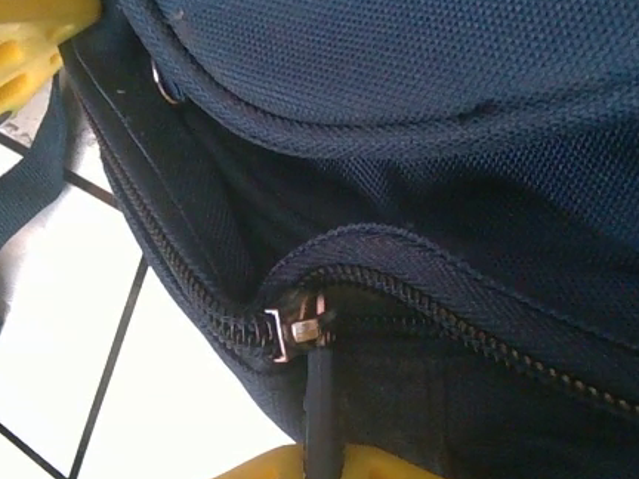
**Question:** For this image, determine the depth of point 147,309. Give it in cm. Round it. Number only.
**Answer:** 18

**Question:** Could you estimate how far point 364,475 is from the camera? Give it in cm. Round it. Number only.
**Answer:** 8

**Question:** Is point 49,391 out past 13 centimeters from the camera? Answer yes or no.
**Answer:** Yes.

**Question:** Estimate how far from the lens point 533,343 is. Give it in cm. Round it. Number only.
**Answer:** 9

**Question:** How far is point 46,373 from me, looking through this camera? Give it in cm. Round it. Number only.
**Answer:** 20

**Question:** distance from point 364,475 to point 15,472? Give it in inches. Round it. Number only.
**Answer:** 7

